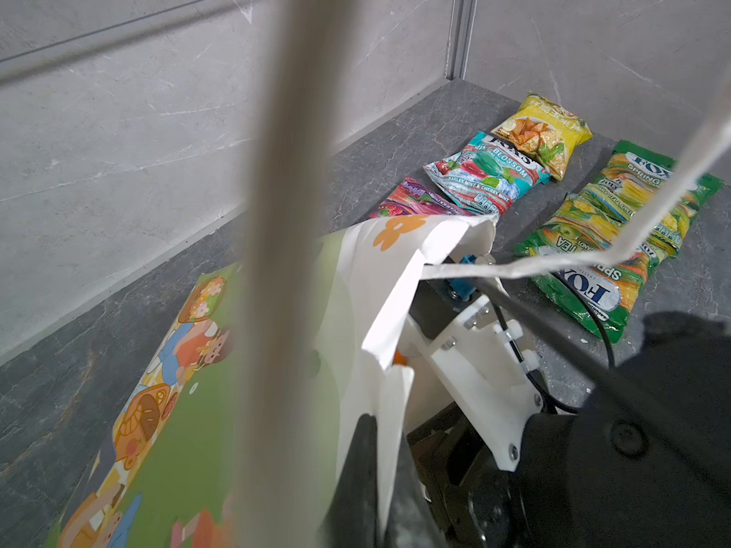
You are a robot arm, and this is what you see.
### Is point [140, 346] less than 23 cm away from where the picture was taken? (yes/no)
no

